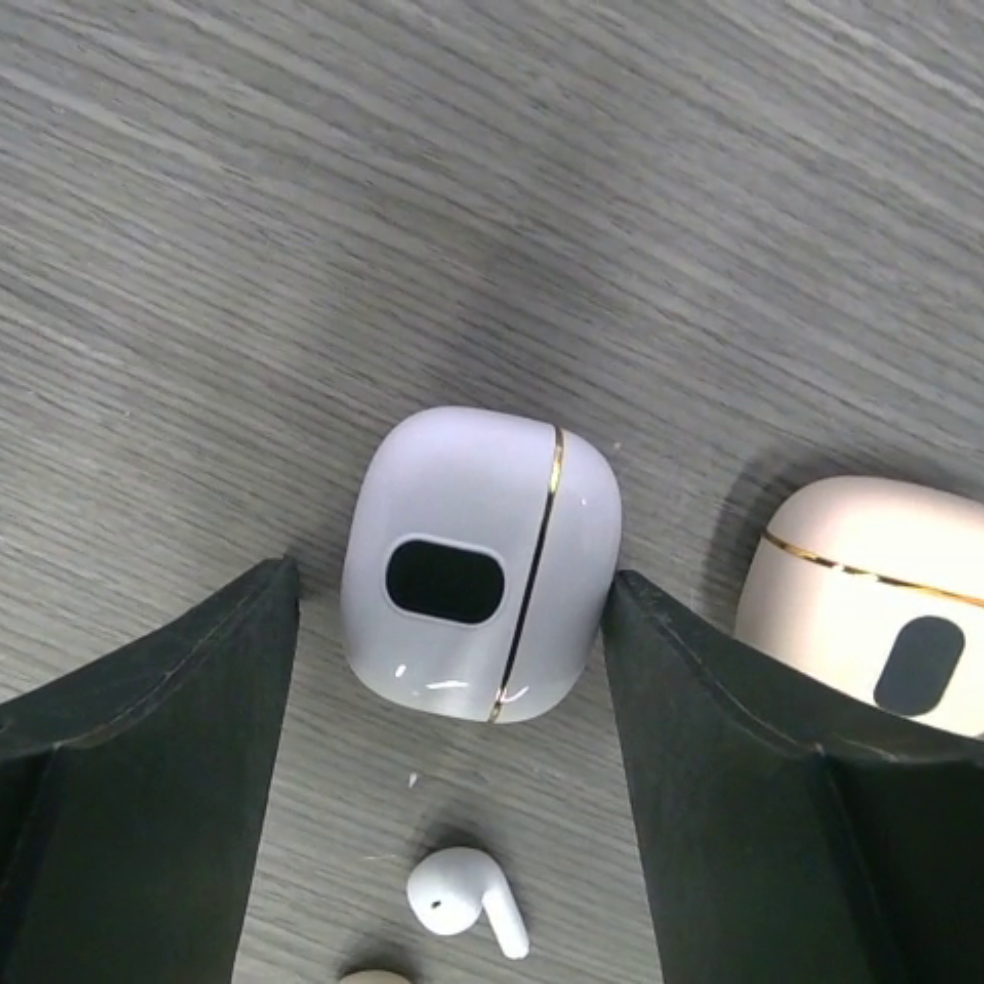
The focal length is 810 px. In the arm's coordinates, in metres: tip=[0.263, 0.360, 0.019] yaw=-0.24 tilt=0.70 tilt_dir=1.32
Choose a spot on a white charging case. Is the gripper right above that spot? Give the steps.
White charging case: at (486, 523)
Spot straight below the gripper: (445, 587)
Offset right in the picture ≈ 0.006 m
Offset up in the picture ≈ 0.017 m
Picture right, in the arm's axes = (cos(yaw), sin(yaw)) = (cos(-0.24), sin(-0.24)) = (0.971, -0.238)
Picture up, in the arm's axes = (-sin(yaw), cos(yaw)) = (0.238, 0.971)
Move = offset right · picture right + offset up · picture up = 0.006 · (0.971, -0.238) + 0.017 · (0.238, 0.971) = (0.010, 0.015) m
Target = tip + move = (0.263, 0.360) + (0.010, 0.015) = (0.273, 0.375) m
Distance to move = √(0.010² + 0.015²) = 0.018 m
Lined up (within 0.02 m)? 0.018 < 0.02, so yes
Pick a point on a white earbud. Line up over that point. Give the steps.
White earbud: at (460, 882)
Spot straight below the gripper: (445, 587)
Offset right in the picture ≈ 0.003 m
Offset up in the picture ≈ -0.060 m
Picture right, in the arm's axes = (cos(yaw), sin(yaw)) = (cos(-0.24), sin(-0.24)) = (0.971, -0.238)
Picture up, in the arm's axes = (-sin(yaw), cos(yaw)) = (0.238, 0.971)
Move = offset right · picture right + offset up · picture up = 0.003 · (0.971, -0.238) + (-0.060) · (0.238, 0.971) = (-0.011, -0.059) m
Target = tip + move = (0.263, 0.360) + (-0.011, -0.059) = (0.252, 0.301) m
Distance to move = √((-0.011)² + (-0.059)²) = 0.060 m
Lined up before the move (within 0.02 m)? 0.060 ≥ 0.02, so no
